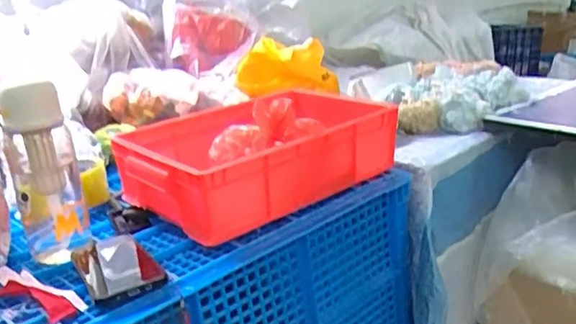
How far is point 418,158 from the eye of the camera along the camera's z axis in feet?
2.96

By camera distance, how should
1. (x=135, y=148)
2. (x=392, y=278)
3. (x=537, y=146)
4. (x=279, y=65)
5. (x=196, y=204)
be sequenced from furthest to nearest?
(x=279, y=65) → (x=537, y=146) → (x=392, y=278) → (x=135, y=148) → (x=196, y=204)

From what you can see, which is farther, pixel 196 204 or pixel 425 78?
pixel 425 78

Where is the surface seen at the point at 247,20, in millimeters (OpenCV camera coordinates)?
(-95, -331, 1332)

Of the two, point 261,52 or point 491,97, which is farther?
point 261,52

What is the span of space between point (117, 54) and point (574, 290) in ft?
3.24

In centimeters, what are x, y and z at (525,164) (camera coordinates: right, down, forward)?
(43.3, 0.5, 104.0)

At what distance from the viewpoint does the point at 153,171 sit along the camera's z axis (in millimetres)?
696

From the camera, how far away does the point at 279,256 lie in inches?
27.34

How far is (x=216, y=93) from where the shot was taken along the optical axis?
1240 mm

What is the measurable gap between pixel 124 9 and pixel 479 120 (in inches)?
30.55

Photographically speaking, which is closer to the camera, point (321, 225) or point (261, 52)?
point (321, 225)

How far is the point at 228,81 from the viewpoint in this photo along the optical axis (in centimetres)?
123.9

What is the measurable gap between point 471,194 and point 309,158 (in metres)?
0.43

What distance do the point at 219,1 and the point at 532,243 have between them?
0.86 m

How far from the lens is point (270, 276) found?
0.69 m

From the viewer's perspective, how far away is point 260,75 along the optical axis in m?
1.17

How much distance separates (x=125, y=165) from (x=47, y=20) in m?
0.61

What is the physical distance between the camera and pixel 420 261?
2.902ft

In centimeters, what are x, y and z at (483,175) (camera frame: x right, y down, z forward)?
(36.1, 2.5, 105.1)

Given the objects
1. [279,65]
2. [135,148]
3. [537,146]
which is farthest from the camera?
[279,65]

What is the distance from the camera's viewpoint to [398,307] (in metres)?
0.90

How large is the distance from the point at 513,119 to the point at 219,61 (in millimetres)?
632
